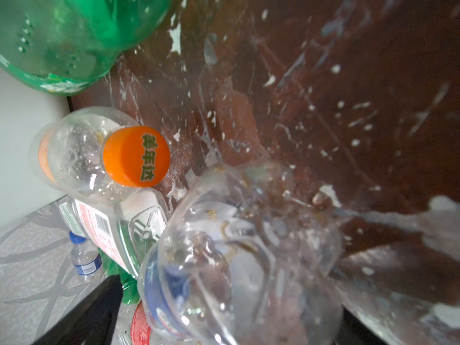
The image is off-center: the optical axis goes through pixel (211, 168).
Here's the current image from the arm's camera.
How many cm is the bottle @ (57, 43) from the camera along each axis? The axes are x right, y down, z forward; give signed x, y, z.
(-6.2, -5.1, 8.1)
